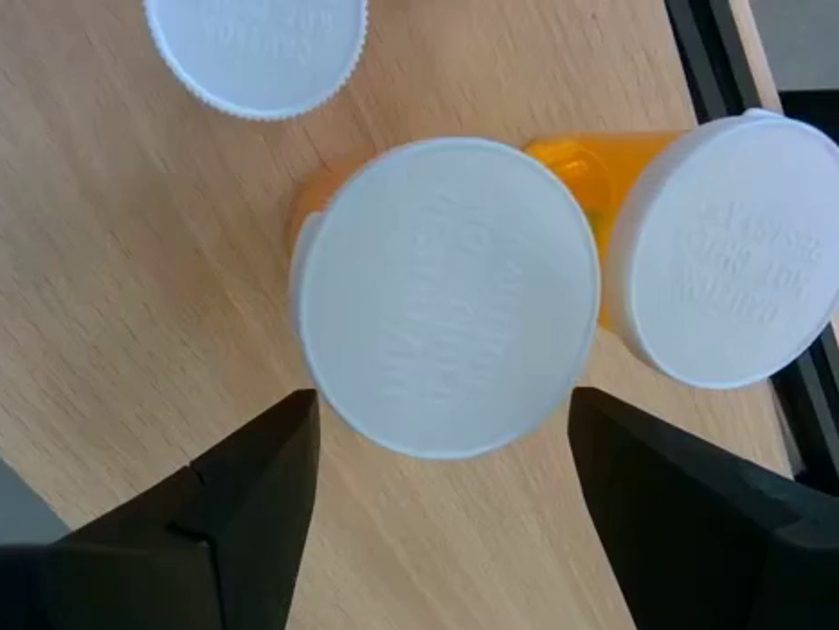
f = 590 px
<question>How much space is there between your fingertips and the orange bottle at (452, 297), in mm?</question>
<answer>37 millimetres</answer>
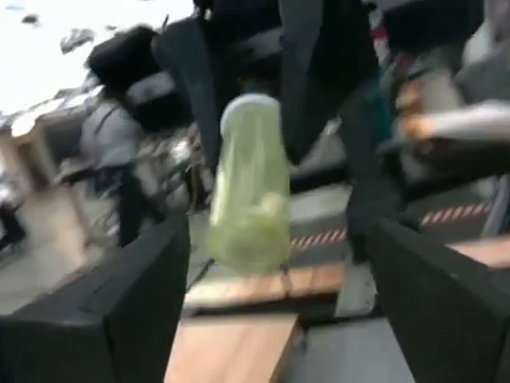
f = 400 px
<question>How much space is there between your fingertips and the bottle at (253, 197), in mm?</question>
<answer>13 millimetres</answer>
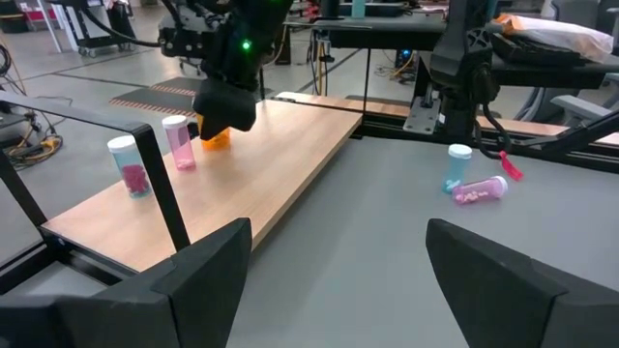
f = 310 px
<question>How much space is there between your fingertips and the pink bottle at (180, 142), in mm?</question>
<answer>306 millimetres</answer>
